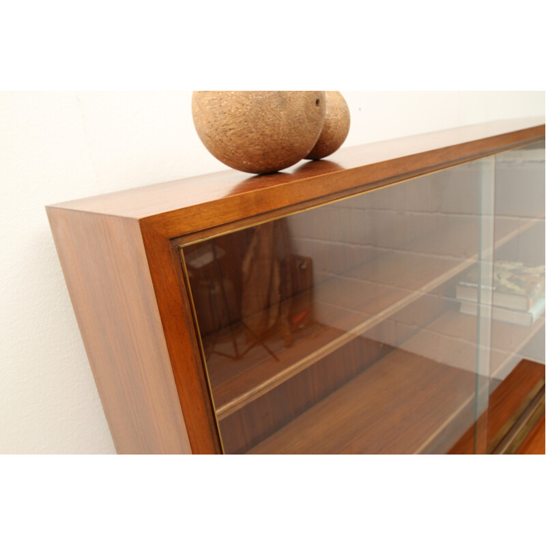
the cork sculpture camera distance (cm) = 67.6
